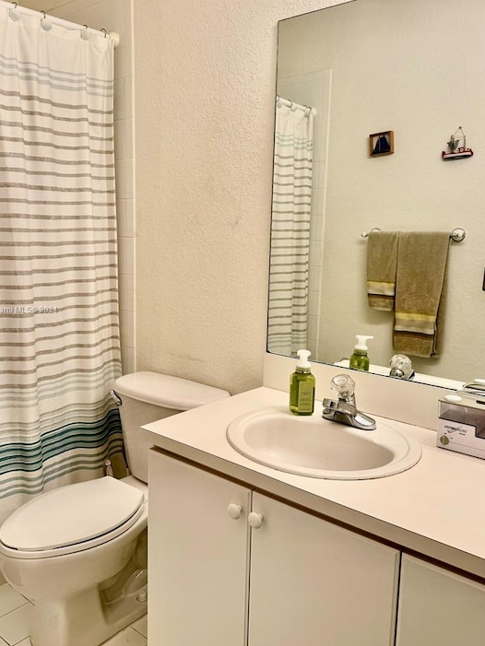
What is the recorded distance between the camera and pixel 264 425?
137cm

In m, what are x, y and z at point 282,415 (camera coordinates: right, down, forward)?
(0.10, 0.24, 1.39)

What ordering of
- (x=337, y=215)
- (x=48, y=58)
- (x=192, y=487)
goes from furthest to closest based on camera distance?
(x=48, y=58) > (x=337, y=215) > (x=192, y=487)

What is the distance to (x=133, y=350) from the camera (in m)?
2.07

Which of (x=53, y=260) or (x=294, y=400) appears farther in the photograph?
(x=53, y=260)

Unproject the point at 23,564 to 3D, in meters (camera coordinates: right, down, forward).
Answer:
(-0.58, 0.63, 1.40)

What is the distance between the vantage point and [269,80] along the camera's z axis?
156cm

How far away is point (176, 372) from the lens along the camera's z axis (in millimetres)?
1936

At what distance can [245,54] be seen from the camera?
160cm

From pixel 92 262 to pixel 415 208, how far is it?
1.16m

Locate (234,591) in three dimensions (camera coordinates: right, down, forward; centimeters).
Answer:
(-2, 59, 118)

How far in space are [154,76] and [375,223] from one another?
1.01 m

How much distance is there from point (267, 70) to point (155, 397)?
41.8 inches

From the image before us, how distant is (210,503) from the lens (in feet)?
3.94

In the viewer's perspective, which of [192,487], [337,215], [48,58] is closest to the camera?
[192,487]

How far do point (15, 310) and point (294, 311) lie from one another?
91 cm

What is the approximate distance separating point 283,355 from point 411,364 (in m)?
0.40

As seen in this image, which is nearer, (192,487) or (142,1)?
(192,487)

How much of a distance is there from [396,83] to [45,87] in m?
1.14

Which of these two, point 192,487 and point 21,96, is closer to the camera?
point 192,487

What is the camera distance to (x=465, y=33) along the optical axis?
1203 mm

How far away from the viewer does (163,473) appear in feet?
4.26

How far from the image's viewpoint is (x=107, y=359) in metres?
2.04
